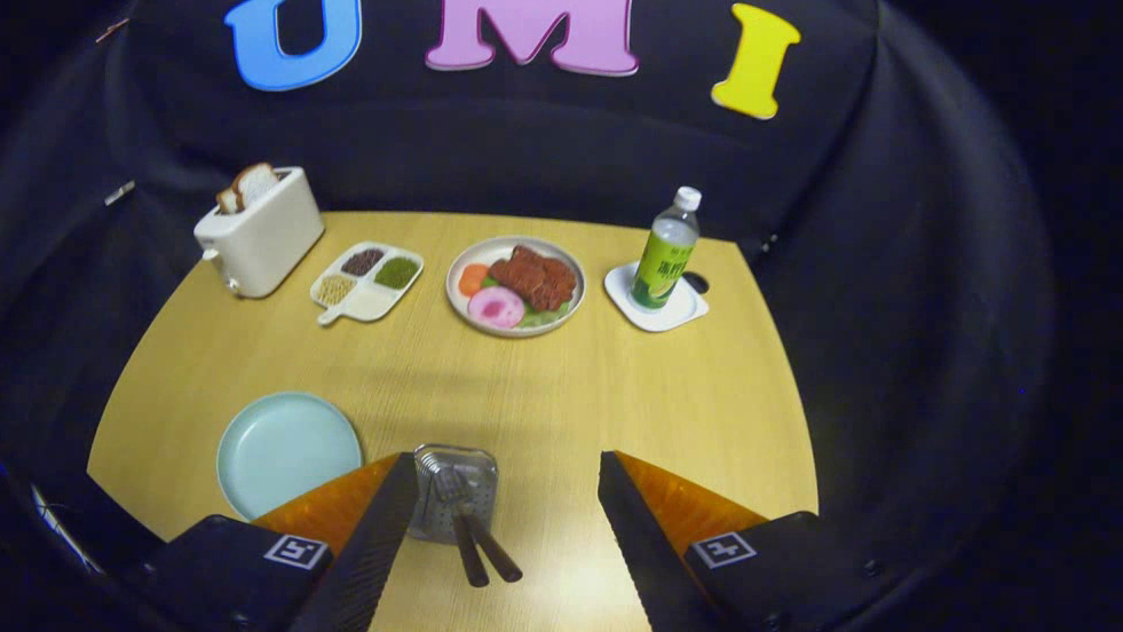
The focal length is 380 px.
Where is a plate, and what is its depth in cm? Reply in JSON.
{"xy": [491, 249], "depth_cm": 59.6}
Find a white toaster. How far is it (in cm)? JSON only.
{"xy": [258, 241], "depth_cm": 48.2}
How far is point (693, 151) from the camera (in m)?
0.599
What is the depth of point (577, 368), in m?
0.452
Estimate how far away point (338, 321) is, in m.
0.510
